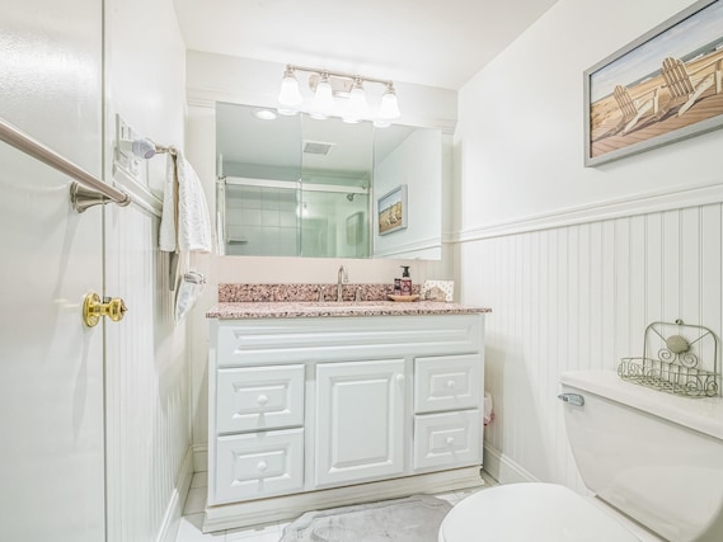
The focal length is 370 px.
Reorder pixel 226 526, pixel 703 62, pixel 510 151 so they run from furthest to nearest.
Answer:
pixel 510 151, pixel 226 526, pixel 703 62

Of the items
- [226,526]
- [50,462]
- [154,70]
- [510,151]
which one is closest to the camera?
[50,462]

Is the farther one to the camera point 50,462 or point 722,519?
point 722,519

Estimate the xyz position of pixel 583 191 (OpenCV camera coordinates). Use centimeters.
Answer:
(85, -31, 142)

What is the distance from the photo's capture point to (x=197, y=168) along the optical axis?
6.31 ft

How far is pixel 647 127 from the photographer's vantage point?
3.86 feet

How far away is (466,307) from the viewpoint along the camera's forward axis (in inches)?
68.5

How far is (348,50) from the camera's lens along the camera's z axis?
6.11ft

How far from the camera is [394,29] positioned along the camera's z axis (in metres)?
1.71

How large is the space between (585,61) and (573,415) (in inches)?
50.9

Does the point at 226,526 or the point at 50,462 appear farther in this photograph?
the point at 226,526

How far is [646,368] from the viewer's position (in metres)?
1.17

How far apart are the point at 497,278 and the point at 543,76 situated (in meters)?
0.94

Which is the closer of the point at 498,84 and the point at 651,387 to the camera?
the point at 651,387

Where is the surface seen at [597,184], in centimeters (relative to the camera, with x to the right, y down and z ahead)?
(87, -32, 136)

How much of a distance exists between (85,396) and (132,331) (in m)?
0.31

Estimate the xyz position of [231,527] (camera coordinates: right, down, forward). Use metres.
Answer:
(-0.52, 1.03, 1.50)

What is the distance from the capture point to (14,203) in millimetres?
501

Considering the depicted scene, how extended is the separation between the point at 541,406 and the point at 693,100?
122cm

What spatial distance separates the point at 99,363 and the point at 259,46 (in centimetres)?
169

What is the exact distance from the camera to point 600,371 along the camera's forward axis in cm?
125

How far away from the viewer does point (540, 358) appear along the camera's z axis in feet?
5.31

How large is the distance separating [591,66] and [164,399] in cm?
200
